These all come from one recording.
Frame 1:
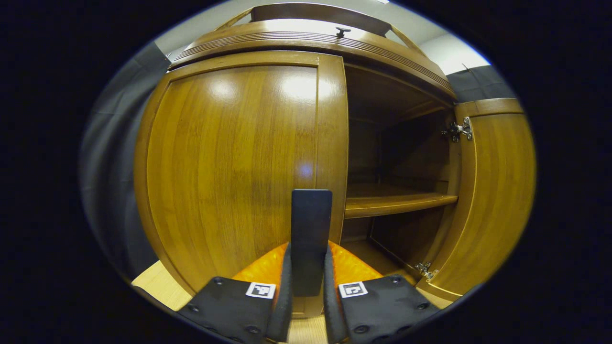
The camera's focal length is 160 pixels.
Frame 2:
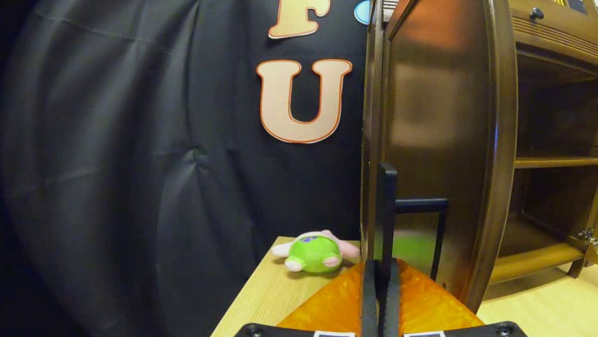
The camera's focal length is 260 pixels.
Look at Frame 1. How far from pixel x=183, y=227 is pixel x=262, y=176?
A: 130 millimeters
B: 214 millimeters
A

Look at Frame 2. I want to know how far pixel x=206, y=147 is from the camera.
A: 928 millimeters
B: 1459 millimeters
A

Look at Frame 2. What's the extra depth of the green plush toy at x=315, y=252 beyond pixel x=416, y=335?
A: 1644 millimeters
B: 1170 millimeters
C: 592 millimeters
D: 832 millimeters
C

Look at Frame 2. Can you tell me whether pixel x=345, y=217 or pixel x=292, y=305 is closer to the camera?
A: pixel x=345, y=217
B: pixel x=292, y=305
B

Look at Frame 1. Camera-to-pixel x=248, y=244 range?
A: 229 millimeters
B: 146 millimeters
B

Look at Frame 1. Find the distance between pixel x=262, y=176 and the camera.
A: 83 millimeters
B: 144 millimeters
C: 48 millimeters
B

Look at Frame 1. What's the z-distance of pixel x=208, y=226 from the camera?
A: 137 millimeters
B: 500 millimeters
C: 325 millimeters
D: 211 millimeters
A

